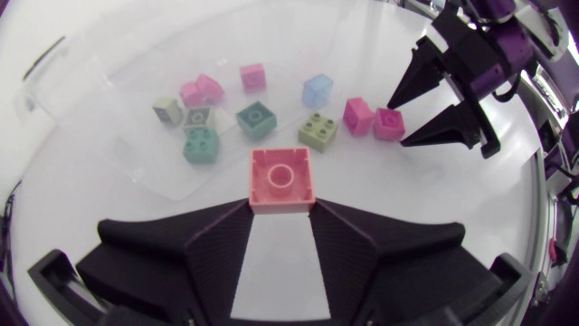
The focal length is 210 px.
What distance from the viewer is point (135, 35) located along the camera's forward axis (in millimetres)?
365

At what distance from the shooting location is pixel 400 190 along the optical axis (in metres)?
0.18

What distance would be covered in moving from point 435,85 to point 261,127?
8.20 inches

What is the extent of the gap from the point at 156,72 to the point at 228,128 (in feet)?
0.80

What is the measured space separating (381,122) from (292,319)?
20.8 cm

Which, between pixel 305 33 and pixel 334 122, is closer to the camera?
pixel 334 122

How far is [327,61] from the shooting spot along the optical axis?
0.31 meters

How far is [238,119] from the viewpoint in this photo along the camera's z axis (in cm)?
21.3

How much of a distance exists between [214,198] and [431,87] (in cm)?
26.6

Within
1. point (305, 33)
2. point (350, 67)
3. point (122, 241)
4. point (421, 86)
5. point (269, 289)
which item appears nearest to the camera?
point (122, 241)

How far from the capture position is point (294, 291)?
5.35 inches

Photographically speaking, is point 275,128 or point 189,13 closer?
point 275,128

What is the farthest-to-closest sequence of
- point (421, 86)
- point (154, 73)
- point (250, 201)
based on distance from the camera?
point (154, 73) → point (421, 86) → point (250, 201)

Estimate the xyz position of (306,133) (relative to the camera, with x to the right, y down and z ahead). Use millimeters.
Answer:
(25, -14, 203)

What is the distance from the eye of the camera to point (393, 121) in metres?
0.21

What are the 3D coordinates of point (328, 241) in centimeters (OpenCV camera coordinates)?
(1.8, 3.6, 7.2)

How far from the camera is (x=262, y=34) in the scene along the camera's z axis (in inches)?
15.14

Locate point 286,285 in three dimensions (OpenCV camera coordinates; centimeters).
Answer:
(0.4, 11.1, 13.9)

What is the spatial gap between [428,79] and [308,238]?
209 mm

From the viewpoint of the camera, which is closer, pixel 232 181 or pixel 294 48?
pixel 232 181

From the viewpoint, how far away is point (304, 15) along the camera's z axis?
0.45 meters

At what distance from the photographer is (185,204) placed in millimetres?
183

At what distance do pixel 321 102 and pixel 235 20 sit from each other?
1.282 ft
